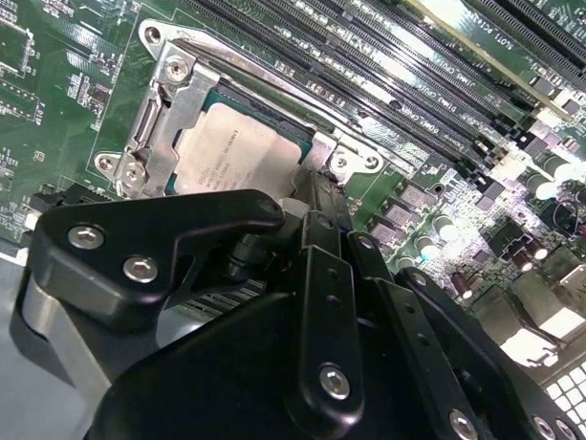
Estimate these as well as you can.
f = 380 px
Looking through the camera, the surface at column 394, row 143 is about 6.0 inches away.
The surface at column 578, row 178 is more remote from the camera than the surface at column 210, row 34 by 1.1 inches.
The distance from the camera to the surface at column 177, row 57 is 5.2 inches.
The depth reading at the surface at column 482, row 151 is 5.6 inches.
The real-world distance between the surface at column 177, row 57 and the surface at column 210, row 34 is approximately 0.6 inches.
